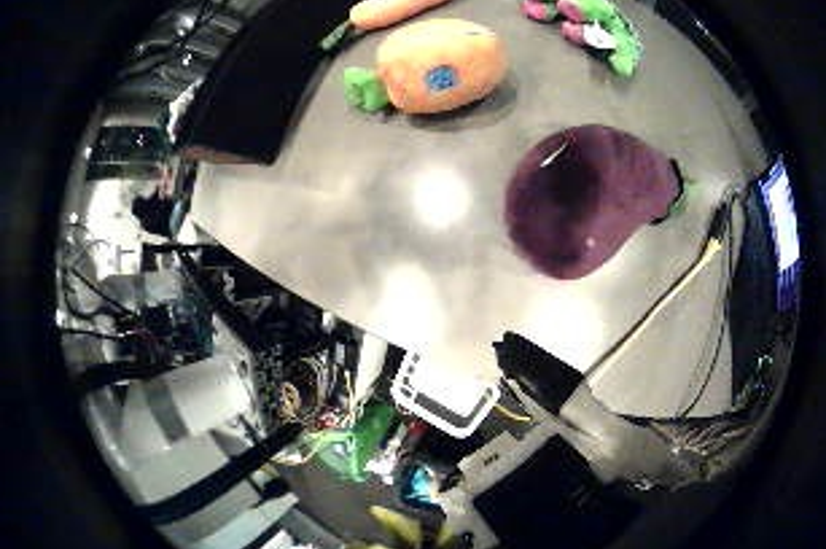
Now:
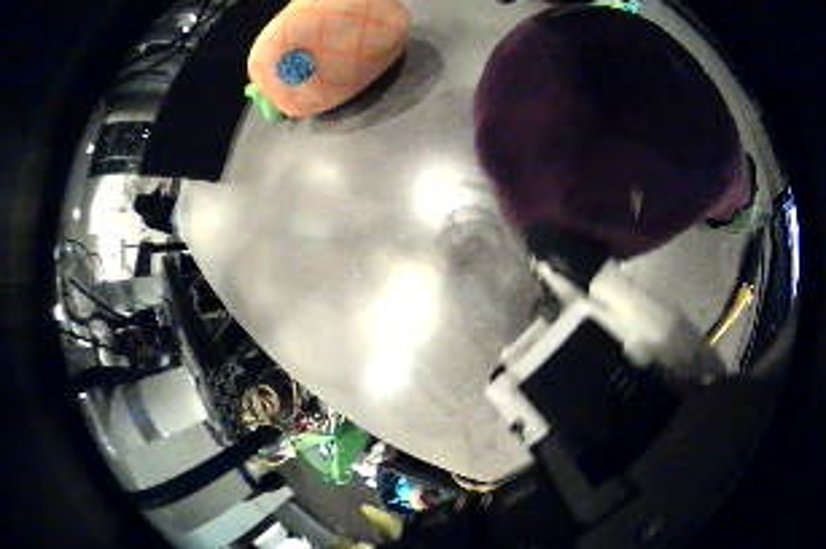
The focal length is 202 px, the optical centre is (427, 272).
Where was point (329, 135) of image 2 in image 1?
[428, 133]
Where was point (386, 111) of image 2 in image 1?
[476, 123]
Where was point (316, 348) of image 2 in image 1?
[415, 298]
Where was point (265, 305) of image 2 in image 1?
[351, 271]
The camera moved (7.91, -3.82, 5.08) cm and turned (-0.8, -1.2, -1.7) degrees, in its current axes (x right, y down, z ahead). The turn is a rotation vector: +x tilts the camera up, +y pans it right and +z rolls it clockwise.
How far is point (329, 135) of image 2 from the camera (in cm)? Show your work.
In image 1: (428, 133)
Lens distortion: too large to triangulate
Estimated depth ~ 12.0 cm
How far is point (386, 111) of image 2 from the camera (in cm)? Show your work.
In image 1: (476, 123)
Lens distortion: too large to triangulate
Estimated depth ~ 10.6 cm
